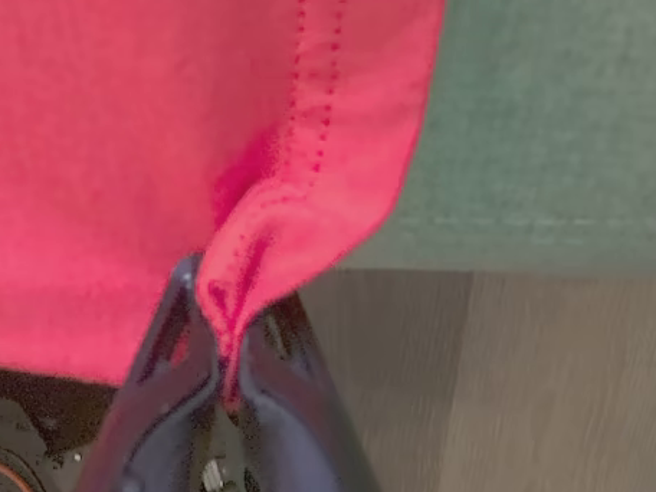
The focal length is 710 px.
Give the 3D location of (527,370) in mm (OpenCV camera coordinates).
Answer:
(165, 104, 637)

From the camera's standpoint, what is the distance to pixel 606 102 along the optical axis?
12.8 centimetres

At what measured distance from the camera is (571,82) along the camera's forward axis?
4.99 inches

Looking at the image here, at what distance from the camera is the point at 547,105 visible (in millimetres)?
129

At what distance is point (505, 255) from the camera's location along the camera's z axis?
0.456 ft

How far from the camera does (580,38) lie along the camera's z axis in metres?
0.123

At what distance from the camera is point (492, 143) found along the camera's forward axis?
132 millimetres

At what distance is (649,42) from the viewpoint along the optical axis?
123mm

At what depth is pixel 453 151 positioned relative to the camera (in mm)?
133

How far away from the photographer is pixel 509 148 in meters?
0.133
